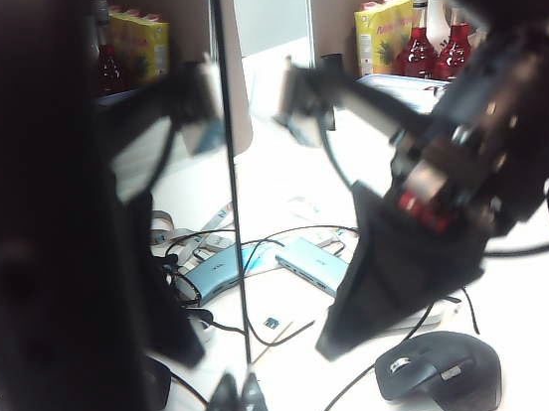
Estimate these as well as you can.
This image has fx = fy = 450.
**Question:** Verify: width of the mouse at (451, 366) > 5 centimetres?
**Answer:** yes

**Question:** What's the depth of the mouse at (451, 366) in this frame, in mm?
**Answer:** 408 millimetres

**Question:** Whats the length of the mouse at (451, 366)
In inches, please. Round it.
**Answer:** 5 inches

